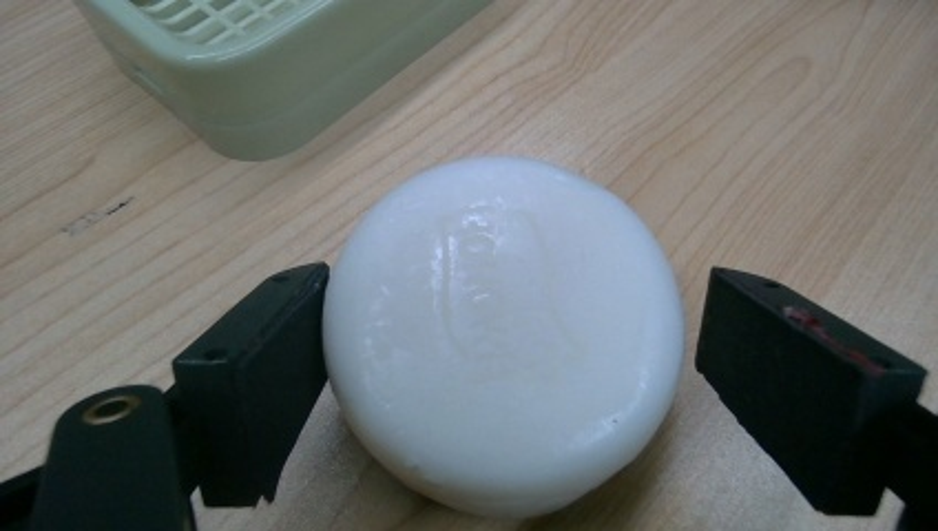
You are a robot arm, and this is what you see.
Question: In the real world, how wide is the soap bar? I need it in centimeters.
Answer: approx. 5.9 cm

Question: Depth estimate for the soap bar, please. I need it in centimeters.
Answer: approx. 7.9 cm

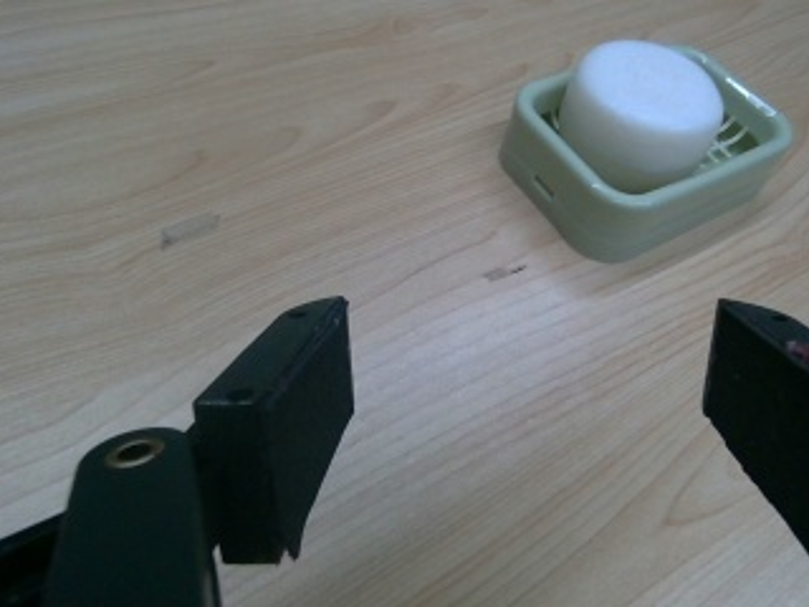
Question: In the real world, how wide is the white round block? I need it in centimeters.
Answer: approx. 6.5 cm

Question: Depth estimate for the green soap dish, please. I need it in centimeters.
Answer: approx. 21.9 cm

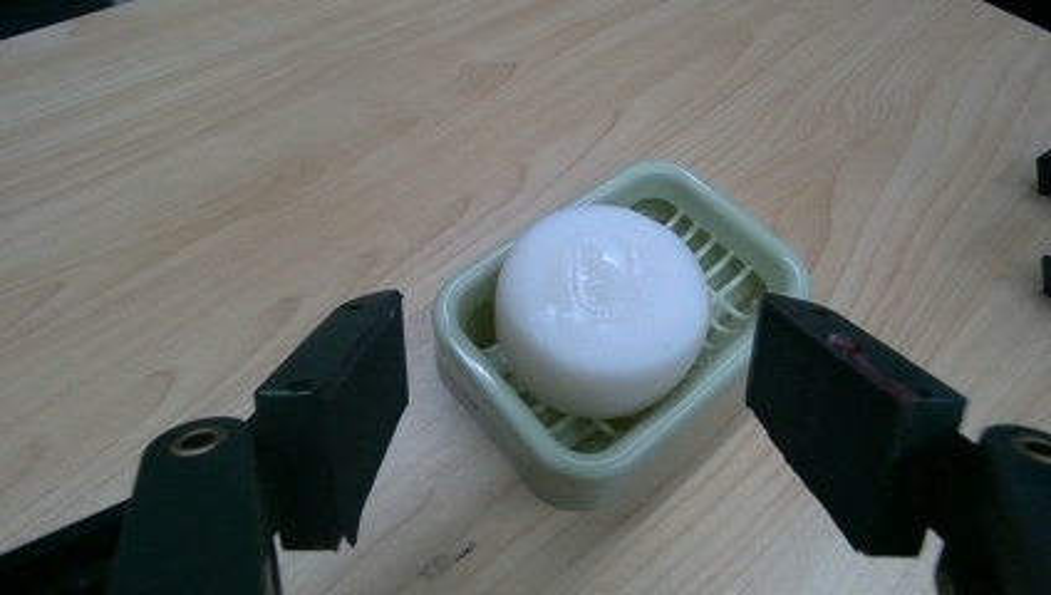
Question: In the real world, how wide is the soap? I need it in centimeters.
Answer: approx. 6.3 cm

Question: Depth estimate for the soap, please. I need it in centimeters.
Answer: approx. 15.4 cm

